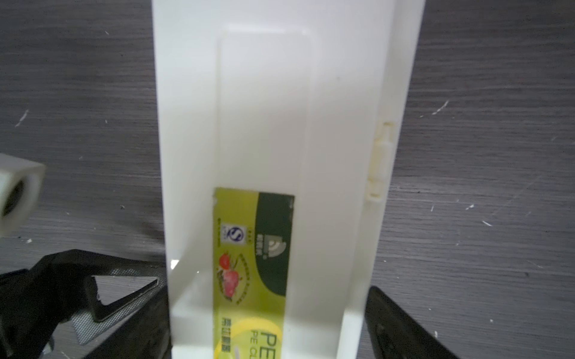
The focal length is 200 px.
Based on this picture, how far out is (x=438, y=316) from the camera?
0.550ft

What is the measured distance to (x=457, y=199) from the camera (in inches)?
5.78

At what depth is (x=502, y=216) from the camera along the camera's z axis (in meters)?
0.145

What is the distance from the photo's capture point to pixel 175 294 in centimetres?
7.9

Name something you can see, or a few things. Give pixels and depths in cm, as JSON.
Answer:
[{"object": "dispenser", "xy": [264, 109], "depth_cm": 6.6}]

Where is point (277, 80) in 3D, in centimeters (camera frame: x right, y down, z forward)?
(-0.1, -3.0, 6.4)

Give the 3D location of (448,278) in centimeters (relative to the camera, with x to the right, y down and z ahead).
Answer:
(13.4, 7.3, 16.0)

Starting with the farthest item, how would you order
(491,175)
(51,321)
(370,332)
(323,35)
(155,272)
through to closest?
(155,272) → (491,175) → (51,321) → (370,332) → (323,35)

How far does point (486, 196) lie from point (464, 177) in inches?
0.81

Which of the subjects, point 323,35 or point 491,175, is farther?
point 491,175

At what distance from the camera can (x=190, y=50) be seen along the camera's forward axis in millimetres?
65

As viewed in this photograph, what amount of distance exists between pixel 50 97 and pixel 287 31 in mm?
232

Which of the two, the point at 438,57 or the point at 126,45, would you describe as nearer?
the point at 438,57

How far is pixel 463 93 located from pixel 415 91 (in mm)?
30

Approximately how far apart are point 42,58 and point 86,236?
0.496 ft

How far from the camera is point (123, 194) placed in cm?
18.4

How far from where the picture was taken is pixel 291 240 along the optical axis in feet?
0.240

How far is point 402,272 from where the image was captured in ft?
0.538
